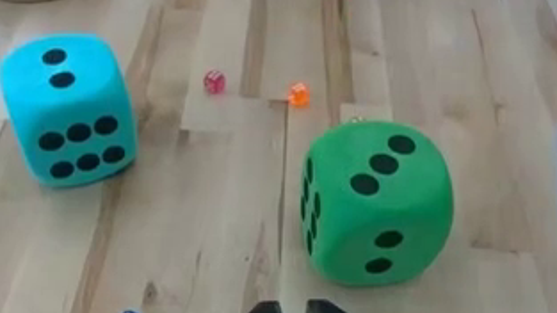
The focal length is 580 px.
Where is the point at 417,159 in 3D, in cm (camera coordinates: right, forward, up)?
(8.2, 35.2, -0.3)

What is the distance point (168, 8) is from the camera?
0.591 meters

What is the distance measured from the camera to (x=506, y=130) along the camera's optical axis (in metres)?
0.493

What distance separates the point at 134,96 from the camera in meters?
0.496

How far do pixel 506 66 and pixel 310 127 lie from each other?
0.205m

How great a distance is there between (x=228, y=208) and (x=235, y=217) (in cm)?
1.0

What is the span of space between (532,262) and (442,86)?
0.615 feet

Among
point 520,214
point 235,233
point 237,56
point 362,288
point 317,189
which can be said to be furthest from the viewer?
point 237,56

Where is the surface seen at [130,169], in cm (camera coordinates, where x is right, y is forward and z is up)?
(-11.4, 43.8, -1.1)

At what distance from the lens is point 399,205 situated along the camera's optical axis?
0.326m

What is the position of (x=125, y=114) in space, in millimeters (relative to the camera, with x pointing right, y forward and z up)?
(-106, 398, 28)

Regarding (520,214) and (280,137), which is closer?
(520,214)

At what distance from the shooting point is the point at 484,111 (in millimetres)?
508

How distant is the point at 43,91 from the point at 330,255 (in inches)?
8.40

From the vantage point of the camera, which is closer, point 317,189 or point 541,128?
point 317,189

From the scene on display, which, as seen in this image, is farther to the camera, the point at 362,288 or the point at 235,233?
the point at 235,233

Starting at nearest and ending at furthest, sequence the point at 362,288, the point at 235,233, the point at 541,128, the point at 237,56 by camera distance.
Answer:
1. the point at 362,288
2. the point at 235,233
3. the point at 541,128
4. the point at 237,56

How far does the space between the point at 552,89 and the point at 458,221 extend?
19.1 centimetres

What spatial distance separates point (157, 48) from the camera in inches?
21.39

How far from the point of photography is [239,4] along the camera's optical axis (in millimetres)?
602

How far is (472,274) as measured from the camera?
390mm

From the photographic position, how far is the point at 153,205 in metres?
0.414

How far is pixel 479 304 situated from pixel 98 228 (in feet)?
0.860
